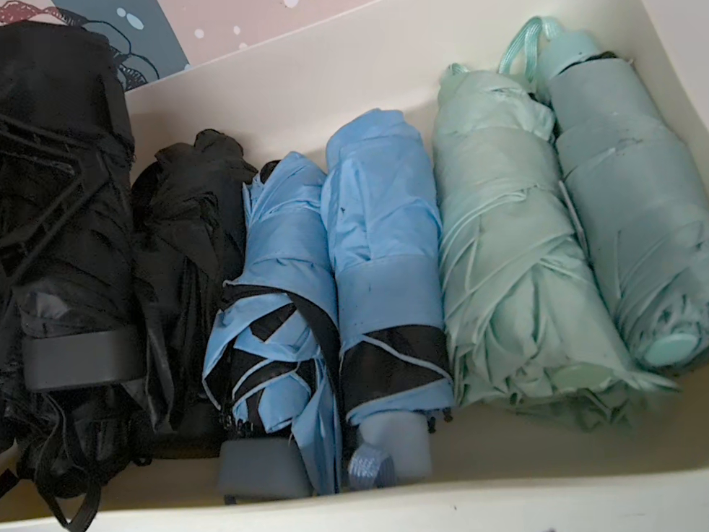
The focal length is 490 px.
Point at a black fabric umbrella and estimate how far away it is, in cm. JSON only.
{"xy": [188, 191], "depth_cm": 28.4}
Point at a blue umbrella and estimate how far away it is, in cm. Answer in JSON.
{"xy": [381, 215], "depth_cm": 22.4}
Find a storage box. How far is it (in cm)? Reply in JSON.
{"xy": [275, 95], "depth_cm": 32.9}
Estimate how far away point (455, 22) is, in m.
0.29
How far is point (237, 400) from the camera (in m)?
0.23
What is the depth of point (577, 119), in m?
0.23
